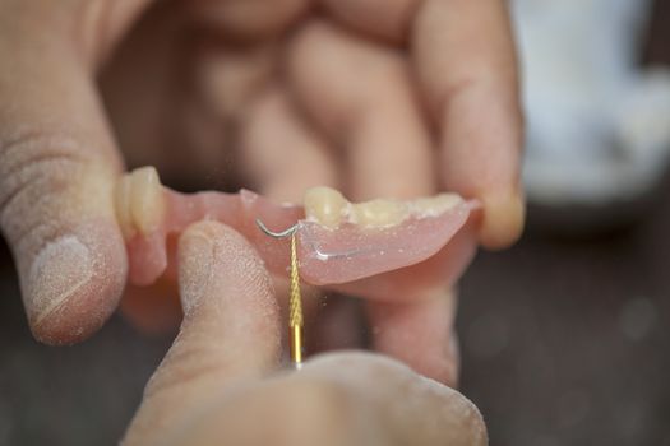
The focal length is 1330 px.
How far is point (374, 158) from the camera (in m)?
0.29
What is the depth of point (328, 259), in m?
0.22
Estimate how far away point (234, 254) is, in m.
0.21
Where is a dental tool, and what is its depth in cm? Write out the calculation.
Position in the image: (292, 297)
Opposite edges: (285, 230), (300, 367)
Apparent size = √((300 − 285)² + (367 − 230)²) = 138 px
Real size ≈ 2.1 cm
Depth = focal length × real size / apparent size = 1330 × 2.1 / 138 = 20.2 cm
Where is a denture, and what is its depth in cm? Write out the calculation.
Position in the image: (318, 233)
Opposite edges: (119, 218), (474, 246)
Apparent size = √((474 − 119)² + (246 − 218)²) = 356 px
Real size ≈ 6.3 cm
Depth = focal length × real size / apparent size = 1330 × 6.3 / 356 = 23.5 cm
